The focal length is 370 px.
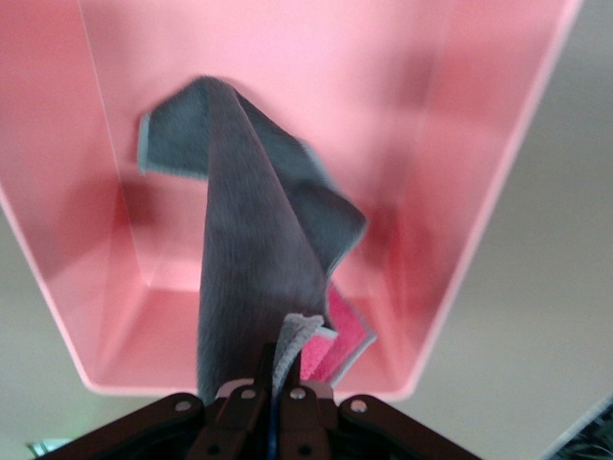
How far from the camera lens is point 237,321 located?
173 mm

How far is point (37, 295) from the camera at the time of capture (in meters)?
0.347

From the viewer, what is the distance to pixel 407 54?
238 mm

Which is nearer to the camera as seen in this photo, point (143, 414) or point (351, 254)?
point (143, 414)

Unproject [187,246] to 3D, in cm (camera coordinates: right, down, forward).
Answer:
(-10.5, 1.3, 32.0)

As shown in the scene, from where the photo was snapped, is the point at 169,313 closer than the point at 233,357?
No

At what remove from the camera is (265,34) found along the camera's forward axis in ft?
0.751

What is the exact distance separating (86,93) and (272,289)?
176 mm

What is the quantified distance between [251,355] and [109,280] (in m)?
0.175

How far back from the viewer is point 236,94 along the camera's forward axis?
24.6 centimetres

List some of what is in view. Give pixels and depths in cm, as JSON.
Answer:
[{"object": "cloth", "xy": [254, 258], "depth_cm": 19.1}]

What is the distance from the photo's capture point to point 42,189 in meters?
0.202

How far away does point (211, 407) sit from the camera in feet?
0.380

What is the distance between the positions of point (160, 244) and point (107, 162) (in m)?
0.083

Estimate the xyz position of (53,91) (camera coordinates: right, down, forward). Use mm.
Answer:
(-141, -77, 203)

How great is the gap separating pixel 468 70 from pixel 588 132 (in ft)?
0.450

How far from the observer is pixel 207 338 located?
17.0cm

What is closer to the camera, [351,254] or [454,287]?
[454,287]
